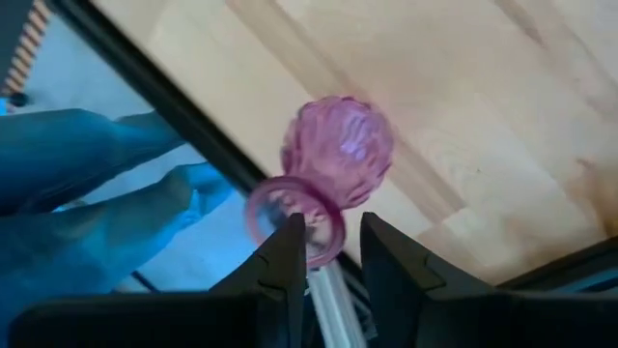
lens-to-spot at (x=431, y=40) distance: 6.6in
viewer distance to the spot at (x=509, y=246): 8.1in
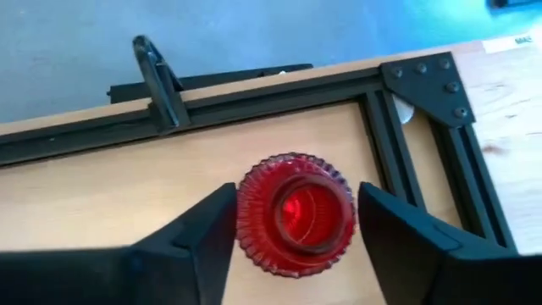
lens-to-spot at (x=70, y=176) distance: 8.4in
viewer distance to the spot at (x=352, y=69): 8.4in
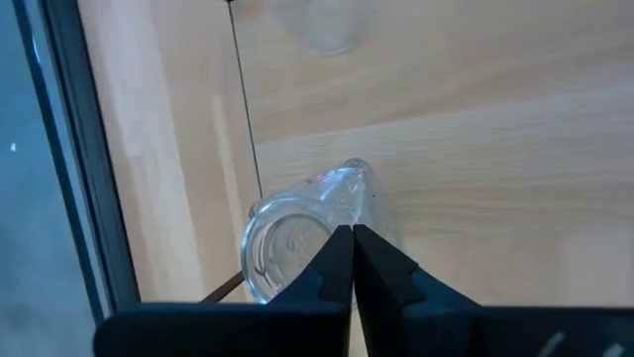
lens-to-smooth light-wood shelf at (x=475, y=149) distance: 8.3in
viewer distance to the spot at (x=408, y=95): 8.5in
